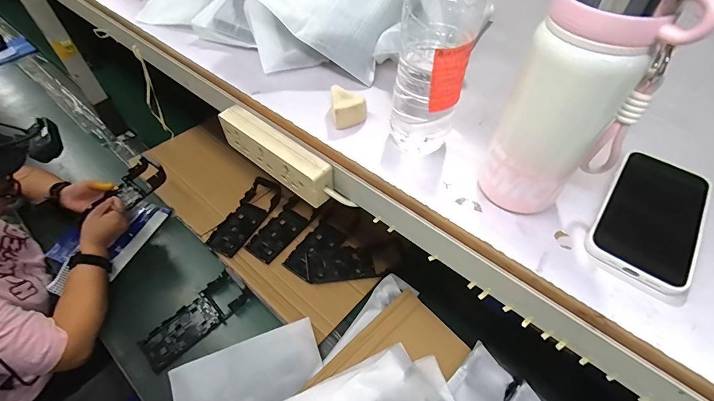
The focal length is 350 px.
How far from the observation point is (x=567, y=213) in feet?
1.055

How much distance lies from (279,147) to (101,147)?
91.5 cm

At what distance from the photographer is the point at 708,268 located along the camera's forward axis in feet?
0.940

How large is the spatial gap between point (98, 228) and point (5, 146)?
0.210 metres

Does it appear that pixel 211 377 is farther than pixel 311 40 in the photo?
Yes

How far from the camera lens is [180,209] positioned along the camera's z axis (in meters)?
1.089

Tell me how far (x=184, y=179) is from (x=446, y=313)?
88.1cm

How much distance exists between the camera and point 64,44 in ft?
2.797

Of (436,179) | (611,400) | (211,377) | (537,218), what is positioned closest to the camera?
(537,218)

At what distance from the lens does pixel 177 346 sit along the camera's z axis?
687 mm

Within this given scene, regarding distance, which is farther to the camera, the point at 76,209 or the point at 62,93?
the point at 62,93

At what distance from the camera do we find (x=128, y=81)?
1.215 meters

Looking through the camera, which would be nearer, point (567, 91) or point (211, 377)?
point (567, 91)

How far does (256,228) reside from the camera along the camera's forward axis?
33.63 inches

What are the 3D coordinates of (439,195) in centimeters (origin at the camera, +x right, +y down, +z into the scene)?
(7.9, -0.5, 33.6)

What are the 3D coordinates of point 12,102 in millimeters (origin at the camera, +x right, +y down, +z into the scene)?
(-1152, -329, 1172)

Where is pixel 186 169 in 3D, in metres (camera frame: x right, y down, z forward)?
(-0.539, -0.098, 1.107)

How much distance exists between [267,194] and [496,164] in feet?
2.381

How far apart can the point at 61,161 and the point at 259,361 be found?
32.40 inches

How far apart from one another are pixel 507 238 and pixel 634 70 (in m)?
0.150

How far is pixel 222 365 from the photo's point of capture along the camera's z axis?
0.630 meters

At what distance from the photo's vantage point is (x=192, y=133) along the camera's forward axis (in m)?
1.097

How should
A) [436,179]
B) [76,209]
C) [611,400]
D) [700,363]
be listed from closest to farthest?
[700,363] → [436,179] → [611,400] → [76,209]
